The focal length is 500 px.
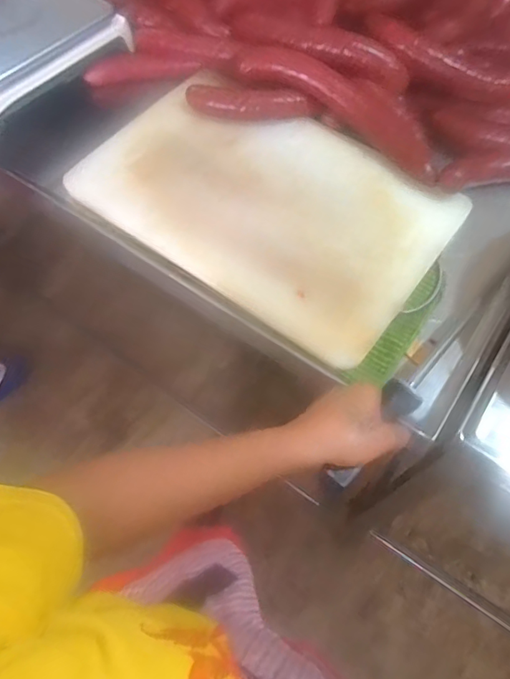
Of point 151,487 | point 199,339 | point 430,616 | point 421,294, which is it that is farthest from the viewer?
point 199,339

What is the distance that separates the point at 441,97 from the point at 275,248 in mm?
333

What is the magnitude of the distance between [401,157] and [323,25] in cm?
20.6

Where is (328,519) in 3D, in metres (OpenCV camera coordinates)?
(0.182, 0.444, 1.230)

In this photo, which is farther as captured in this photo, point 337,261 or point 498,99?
point 498,99

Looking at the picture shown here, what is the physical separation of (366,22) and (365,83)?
0.292 ft

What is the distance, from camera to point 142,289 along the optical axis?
57.50 inches

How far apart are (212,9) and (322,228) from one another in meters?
0.370

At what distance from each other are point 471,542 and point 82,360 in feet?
3.787

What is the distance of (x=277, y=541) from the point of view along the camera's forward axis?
124.2 centimetres

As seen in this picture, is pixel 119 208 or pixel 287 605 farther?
pixel 287 605

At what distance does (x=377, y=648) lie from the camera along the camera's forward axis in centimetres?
118.7

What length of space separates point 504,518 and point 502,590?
0.171 meters

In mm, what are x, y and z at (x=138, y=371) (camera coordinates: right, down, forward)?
(-332, 91, 1422)

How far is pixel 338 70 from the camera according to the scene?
0.653 metres

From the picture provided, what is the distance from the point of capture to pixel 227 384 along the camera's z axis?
1425 millimetres

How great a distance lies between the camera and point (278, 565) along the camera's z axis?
1.233 metres

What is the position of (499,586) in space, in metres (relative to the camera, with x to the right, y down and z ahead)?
(0.595, 0.603, 1.220)

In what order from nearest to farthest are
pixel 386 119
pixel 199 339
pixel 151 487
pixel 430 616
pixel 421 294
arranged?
pixel 151 487 < pixel 421 294 < pixel 386 119 < pixel 430 616 < pixel 199 339

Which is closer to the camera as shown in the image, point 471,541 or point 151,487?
point 151,487

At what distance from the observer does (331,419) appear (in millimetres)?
406

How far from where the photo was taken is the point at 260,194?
630 mm

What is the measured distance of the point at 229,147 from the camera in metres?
0.662
